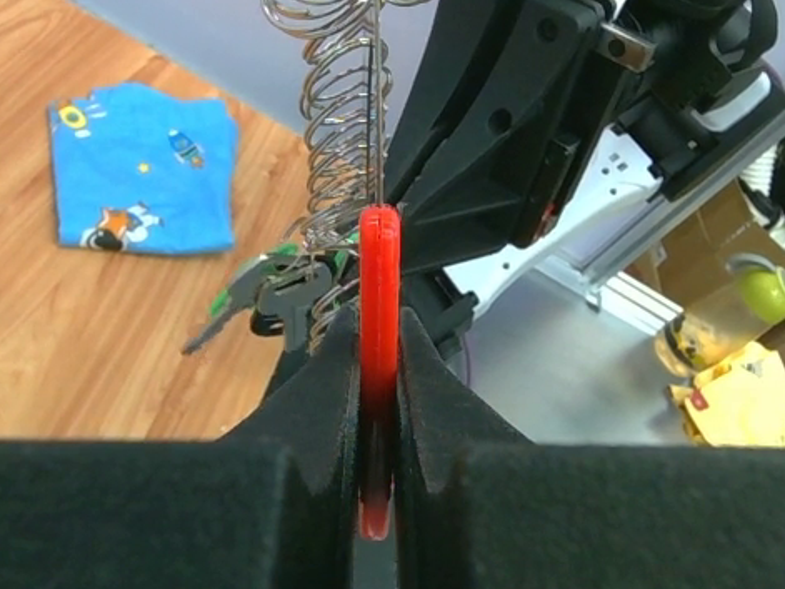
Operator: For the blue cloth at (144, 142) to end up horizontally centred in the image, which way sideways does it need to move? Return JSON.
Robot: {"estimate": "right"}
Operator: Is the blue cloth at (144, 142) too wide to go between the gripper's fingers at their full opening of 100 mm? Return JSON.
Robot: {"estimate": true}
